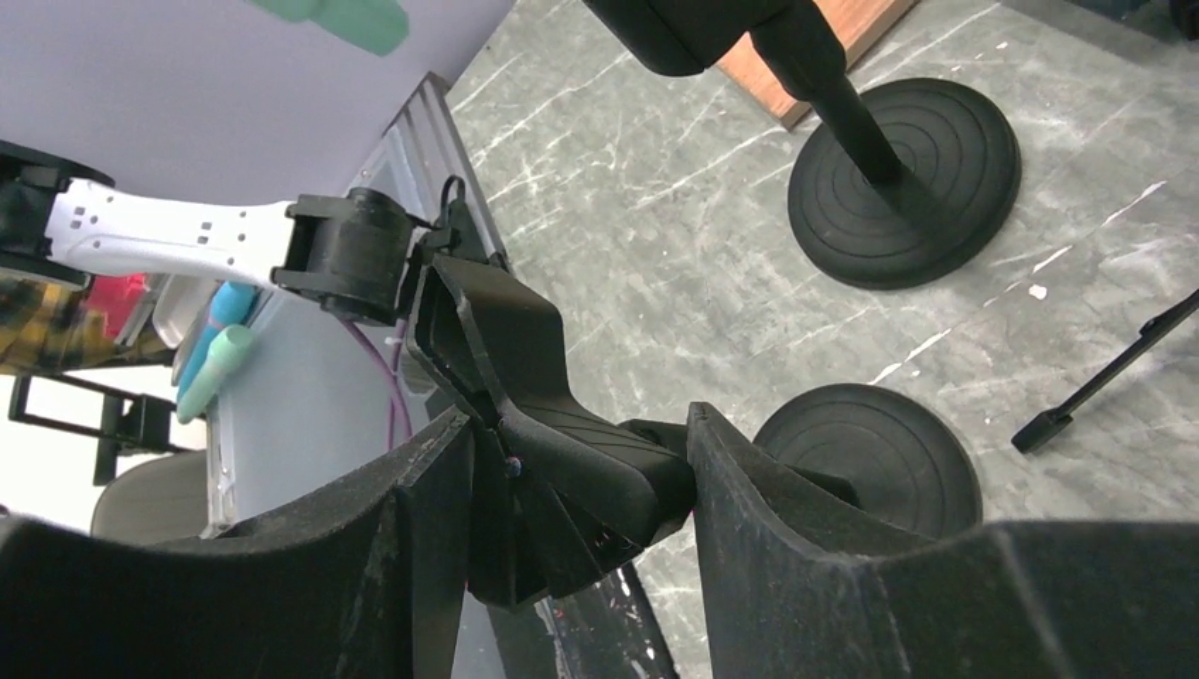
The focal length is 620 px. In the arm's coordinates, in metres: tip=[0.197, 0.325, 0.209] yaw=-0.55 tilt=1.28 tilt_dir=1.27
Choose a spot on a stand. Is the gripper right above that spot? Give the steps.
Stand: pixel (1047, 425)
Going straight down, the gripper lands at: (587, 413)
Error right in the picture ≈ 0.079 m
Error up in the picture ≈ 0.014 m
Picture right, in the arm's axes = (cos(yaw), sin(yaw)) = (cos(-0.55), sin(-0.55)) = (0.853, -0.523)
Picture up, in the arm's axes = (-sin(yaw), cos(yaw)) = (0.523, 0.853)
Move = error right × picture right + error up × picture up = 0.079 × (0.853, -0.523) + 0.014 × (0.523, 0.853) = (0.075, -0.029) m
Target = tip + move = (0.197, 0.325) + (0.075, -0.029) = (0.272, 0.296) m
Length of the move = √(0.075² + (-0.029)²) = 0.080 m
Lined up (within 0.02 m)? 0.080 ≥ 0.02, so no
